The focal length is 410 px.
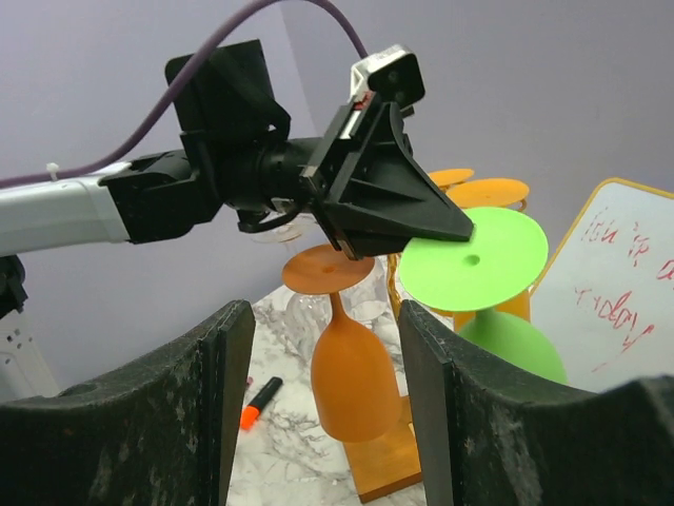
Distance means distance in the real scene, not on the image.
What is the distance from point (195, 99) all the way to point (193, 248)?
65.1 cm

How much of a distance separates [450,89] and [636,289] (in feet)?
1.492

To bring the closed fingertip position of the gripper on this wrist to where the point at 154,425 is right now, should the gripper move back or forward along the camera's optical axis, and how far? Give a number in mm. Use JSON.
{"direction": "back", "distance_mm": 78}

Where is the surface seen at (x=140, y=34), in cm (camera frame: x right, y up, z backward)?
(-36.7, 40.8, -75.0)

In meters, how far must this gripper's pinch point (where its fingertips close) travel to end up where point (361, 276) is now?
0.158

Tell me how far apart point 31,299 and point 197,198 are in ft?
1.951

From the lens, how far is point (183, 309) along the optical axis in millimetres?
907

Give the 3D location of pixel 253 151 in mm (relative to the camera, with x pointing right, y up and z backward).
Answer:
(-65, 78, -309)

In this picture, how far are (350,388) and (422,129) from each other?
2.065 feet

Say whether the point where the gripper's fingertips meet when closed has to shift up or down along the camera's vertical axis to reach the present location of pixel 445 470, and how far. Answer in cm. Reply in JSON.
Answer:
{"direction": "down", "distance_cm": 2.3}

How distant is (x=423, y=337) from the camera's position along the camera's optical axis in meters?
0.103

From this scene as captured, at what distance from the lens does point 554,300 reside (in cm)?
61.1

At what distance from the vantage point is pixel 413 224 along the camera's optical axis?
0.234 meters

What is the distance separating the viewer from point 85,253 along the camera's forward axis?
0.753 meters

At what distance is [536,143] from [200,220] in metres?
0.596

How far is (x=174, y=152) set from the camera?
34.6cm

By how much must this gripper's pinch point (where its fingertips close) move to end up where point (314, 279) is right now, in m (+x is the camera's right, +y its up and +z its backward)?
(-0.014, 0.001, -0.165)

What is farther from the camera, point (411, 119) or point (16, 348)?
point (411, 119)

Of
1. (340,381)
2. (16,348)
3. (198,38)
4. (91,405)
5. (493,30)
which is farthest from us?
(198,38)

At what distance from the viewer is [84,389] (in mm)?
73

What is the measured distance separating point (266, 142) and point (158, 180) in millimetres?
88

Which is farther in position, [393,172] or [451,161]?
[451,161]

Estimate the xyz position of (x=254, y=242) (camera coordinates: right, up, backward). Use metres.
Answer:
(-0.208, 0.032, -1.003)

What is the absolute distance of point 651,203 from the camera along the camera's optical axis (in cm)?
52.4

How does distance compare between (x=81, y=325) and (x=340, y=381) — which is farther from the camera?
(x=81, y=325)

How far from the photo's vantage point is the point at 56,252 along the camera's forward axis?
0.720 metres

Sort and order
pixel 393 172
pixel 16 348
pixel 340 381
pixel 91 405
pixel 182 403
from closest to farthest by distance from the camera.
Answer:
pixel 91 405, pixel 182 403, pixel 393 172, pixel 340 381, pixel 16 348
